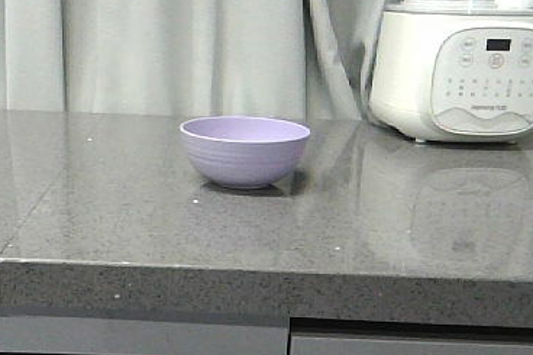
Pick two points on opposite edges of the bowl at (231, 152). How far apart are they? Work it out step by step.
Real span: about 11.7 cm
Edges: (186, 152), (303, 152)
Span in pixels = 303 - 186 = 117 px
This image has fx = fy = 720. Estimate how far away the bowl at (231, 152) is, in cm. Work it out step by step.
Distance = focal length * real span / span in pixels = 720 * 11.7 / 117 = 72.0 cm
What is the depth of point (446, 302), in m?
0.540
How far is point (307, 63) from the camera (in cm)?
112.6
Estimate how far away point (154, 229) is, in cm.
61.7
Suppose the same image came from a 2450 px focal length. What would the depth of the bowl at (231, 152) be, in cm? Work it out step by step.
Distance = focal length * real span / span in pixels = 2450 * 11.7 / 117 = 245.0 cm
